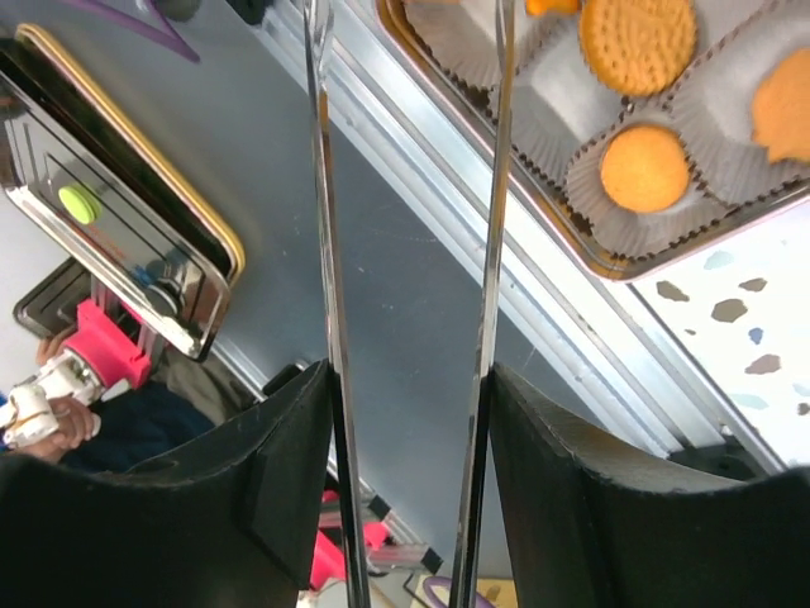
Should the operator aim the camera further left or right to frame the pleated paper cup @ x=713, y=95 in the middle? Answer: Right.
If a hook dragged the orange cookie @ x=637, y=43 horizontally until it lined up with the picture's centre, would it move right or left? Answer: Left.
